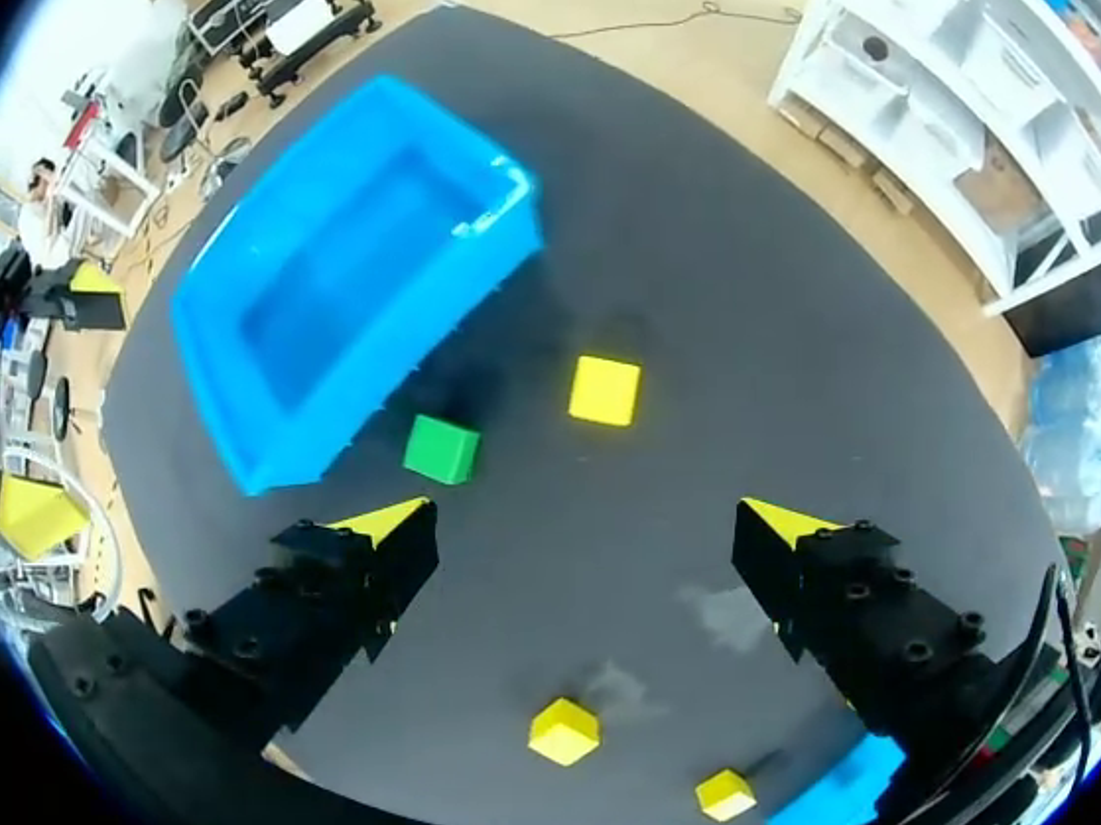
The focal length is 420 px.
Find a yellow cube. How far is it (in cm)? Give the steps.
Location: (603, 390)
Edge pixels: (571, 386), (639, 397)
Span in the image = √((639 − 571)² + (397 − 386)²) = 69 px
True span ≈ 3.4 cm
Depth = focal length × true span ÷ span in the image = 420 × 3.4 ÷ 69 = 20.7 cm
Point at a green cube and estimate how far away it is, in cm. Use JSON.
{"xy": [444, 451], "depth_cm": 20.2}
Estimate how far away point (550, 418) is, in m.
0.230
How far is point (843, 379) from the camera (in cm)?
23.5
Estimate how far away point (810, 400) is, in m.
0.232
